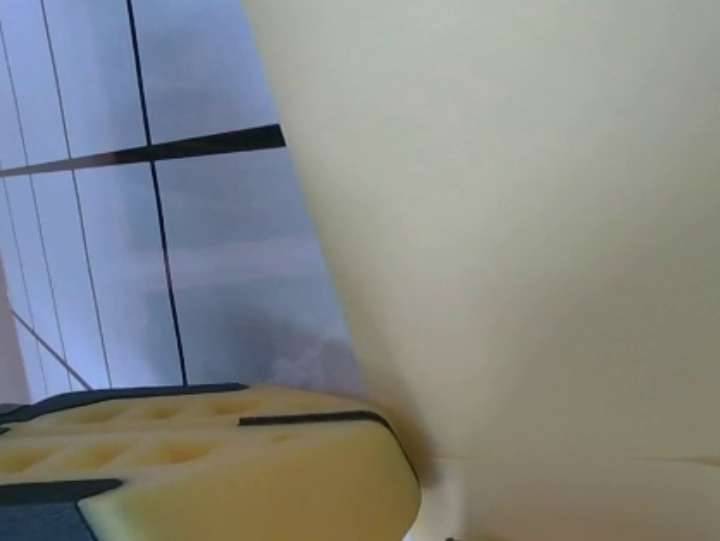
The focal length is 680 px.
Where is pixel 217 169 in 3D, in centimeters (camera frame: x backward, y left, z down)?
(-14.9, 2.9, -2.1)

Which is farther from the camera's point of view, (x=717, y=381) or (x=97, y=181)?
(x=97, y=181)

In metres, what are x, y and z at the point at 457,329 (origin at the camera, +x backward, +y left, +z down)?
(-0.087, -0.013, 0.008)

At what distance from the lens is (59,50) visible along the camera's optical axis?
10.00 inches

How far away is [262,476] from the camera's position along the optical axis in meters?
0.081

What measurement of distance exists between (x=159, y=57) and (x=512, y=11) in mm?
115

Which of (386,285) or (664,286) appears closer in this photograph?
(664,286)

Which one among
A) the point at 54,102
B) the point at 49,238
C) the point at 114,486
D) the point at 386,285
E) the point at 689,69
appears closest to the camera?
the point at 689,69

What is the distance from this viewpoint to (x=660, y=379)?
6.3 centimetres

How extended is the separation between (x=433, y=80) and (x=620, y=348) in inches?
1.59

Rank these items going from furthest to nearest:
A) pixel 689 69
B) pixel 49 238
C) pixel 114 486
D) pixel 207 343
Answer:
pixel 49 238, pixel 207 343, pixel 114 486, pixel 689 69

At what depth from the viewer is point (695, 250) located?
0.058 m

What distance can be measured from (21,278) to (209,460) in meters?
0.419

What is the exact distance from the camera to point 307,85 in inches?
4.36

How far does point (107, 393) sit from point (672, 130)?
0.357 ft

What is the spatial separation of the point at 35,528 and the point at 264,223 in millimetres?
71

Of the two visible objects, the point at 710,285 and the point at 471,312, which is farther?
the point at 471,312

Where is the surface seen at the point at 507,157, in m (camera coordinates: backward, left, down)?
(-0.076, -0.017, -0.012)

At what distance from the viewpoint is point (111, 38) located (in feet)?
0.650

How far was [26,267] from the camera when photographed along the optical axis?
0.428m

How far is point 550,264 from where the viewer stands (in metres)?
0.073

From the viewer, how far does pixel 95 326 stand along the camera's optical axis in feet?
0.936

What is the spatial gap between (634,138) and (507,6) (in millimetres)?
22
